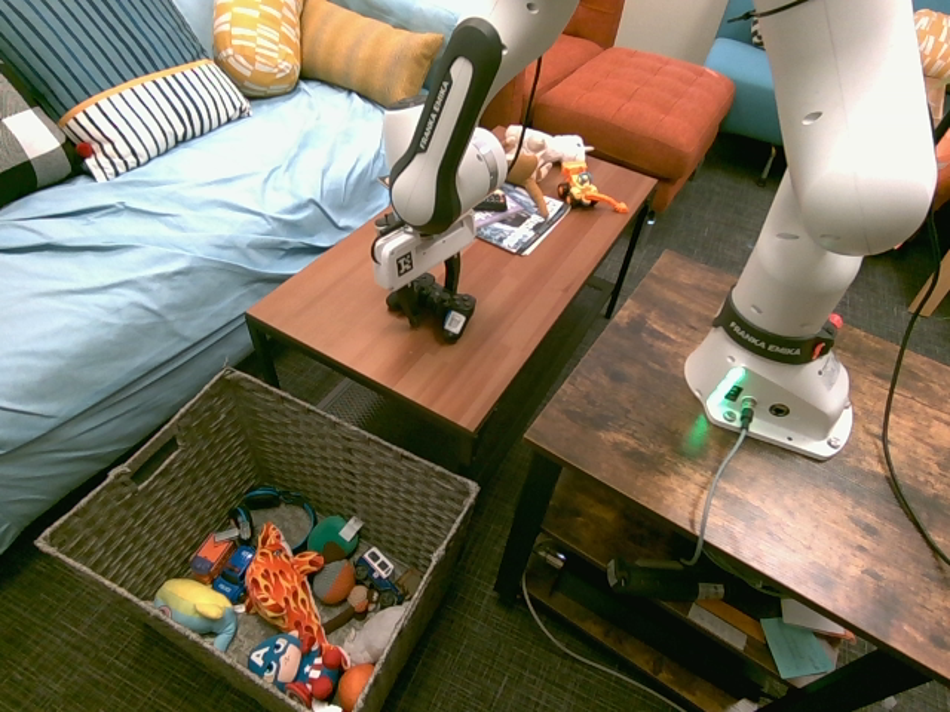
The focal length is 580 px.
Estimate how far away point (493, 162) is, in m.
0.762
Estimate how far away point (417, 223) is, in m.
0.733
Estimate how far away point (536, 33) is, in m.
0.606
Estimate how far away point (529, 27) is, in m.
0.598
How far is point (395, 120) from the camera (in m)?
0.770
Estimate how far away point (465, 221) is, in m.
0.944
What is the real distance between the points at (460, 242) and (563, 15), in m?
0.404
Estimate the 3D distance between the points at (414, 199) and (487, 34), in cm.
19.9
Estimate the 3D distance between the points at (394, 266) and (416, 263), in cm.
4.6
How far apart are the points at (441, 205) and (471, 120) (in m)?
0.106
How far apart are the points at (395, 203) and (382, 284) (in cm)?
11.9
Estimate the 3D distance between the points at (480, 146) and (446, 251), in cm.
21.7
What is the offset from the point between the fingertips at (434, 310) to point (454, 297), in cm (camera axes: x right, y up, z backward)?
3.5, 2.4, -1.0
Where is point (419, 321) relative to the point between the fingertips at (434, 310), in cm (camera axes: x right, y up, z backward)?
-2.2, -2.0, 3.8
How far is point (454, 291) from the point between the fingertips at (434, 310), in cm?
4.9
